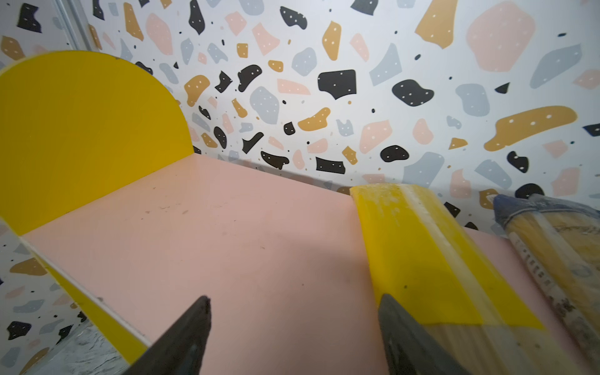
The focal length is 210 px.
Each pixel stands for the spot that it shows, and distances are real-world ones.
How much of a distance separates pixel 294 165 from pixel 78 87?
29.0cm

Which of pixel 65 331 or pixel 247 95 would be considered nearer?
pixel 247 95

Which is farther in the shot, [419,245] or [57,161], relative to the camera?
[57,161]

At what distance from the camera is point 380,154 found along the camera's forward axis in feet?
1.068

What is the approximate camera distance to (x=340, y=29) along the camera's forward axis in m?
0.276

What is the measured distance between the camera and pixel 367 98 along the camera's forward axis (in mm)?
299

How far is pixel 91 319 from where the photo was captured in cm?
26.3

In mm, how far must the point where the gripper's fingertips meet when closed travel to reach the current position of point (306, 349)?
50

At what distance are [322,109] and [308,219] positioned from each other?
0.613 feet

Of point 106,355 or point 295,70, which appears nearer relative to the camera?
point 295,70

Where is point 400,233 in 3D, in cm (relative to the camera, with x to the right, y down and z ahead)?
(8.0, 3.4, 15.9)

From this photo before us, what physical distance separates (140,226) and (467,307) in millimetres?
263

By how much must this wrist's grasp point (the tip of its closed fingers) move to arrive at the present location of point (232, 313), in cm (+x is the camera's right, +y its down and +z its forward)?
(-4.1, 2.9, 4.5)

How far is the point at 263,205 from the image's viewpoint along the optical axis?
23.3 centimetres

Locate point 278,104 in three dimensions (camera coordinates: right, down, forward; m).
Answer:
(-0.029, -0.128, 0.356)

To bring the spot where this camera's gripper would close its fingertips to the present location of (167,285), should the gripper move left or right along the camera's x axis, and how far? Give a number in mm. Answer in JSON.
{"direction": "left", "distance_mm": 93}

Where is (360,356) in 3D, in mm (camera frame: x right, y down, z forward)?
(37, 92, 120)

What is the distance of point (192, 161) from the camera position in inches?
12.49

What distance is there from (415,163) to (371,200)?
15.9cm

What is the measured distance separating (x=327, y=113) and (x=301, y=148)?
0.249 ft

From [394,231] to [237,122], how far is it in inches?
13.40

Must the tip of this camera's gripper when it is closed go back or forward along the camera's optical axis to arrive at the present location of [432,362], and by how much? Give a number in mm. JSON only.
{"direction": "back", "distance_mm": 35}

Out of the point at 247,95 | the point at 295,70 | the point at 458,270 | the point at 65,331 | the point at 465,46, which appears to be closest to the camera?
the point at 458,270

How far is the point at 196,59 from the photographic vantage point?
0.375 m

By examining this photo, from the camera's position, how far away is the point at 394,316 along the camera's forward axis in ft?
0.258

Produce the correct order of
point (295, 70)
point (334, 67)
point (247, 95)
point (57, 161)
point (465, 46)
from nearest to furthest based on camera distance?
point (57, 161) < point (465, 46) < point (334, 67) < point (295, 70) < point (247, 95)

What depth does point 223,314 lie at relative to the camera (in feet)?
0.454
